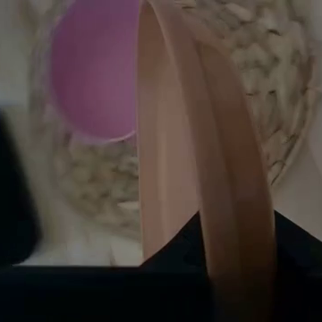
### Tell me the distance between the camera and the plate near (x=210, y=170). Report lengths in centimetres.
Along the camera's viewing axis, the plate near (x=210, y=170) is 6.1 cm out.

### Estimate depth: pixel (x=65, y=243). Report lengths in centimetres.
From the lens, pixel (x=65, y=243) is about 42.0 cm away.

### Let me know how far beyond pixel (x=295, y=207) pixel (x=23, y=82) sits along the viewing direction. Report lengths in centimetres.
The extra depth of pixel (x=23, y=82) over pixel (x=295, y=207) is 18.7 cm.

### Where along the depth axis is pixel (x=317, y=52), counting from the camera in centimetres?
In camera coordinates, pixel (x=317, y=52) has a depth of 25.4 cm.

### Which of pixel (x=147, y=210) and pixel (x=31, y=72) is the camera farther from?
Comparing pixel (x=31, y=72) and pixel (x=147, y=210), the more distant object is pixel (x=31, y=72).

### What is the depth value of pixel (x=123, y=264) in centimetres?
From the viewpoint of this photo, pixel (x=123, y=264) is 37.0 cm away.

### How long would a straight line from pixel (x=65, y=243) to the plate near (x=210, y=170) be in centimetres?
distance from pixel (x=65, y=243) to the plate near (x=210, y=170) is roughly 40.1 cm

